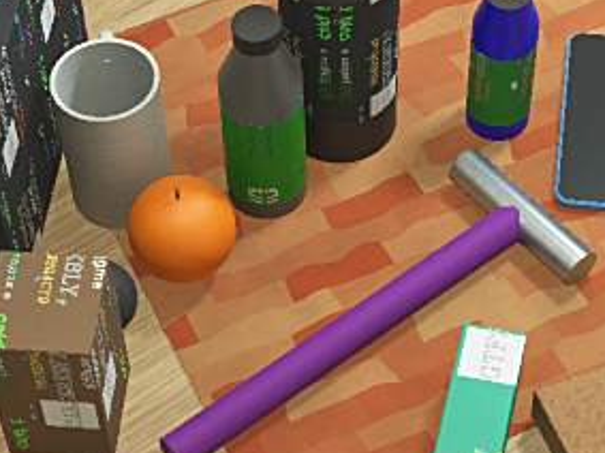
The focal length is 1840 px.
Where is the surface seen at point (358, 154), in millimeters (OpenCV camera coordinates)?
(37, -47, 1229)

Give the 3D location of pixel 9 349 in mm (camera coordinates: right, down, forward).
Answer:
(-161, 68, 1009)

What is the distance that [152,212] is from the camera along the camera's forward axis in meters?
1.137

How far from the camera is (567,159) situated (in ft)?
4.001

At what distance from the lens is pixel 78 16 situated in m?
1.255

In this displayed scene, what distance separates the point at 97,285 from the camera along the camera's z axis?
1.034 m

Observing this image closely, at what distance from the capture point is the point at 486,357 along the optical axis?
1.081 metres

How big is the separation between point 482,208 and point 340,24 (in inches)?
6.29

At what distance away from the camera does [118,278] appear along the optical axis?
1127 mm

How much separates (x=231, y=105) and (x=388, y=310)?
0.516 ft

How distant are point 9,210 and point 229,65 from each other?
160mm

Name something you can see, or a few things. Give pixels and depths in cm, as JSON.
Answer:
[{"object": "bottle", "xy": [503, 52], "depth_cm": 117.3}, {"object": "mug", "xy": [114, 144], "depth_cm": 113.6}]

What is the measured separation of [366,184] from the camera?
4.009ft

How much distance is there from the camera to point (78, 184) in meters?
1.183
